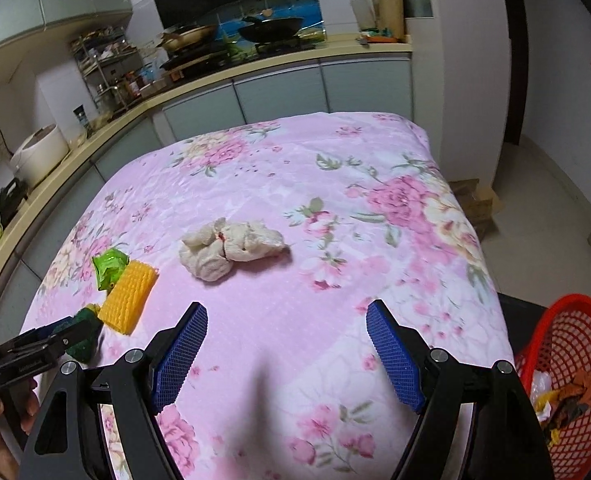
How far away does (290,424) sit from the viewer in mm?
125

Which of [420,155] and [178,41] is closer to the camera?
[420,155]

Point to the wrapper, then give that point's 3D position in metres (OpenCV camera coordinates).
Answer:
[109,267], at (-0.216, 0.032, 0.234)

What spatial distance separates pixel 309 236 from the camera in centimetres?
22.9

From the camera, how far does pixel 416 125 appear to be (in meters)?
0.426

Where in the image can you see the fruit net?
(130, 300)

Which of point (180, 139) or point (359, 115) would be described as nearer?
point (359, 115)

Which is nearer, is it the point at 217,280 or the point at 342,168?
the point at 217,280

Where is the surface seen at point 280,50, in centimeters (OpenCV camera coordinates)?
(-6.1, -89.4, 94.0)

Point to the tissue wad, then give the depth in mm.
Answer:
[228, 251], 203 mm

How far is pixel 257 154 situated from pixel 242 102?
0.754 metres

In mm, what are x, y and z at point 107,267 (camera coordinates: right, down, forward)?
(-220, 32, 234)

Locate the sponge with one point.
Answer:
(83, 350)

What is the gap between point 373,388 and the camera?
0.428 ft

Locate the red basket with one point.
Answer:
[576, 341]

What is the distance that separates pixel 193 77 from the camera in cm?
97.7

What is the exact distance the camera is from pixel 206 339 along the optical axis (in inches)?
7.14

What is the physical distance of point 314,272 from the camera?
0.202 metres

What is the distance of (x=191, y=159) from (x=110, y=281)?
26.2cm

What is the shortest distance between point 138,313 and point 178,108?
3.483 ft

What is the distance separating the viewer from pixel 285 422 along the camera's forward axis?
12.7 cm

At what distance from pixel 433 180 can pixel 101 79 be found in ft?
5.220
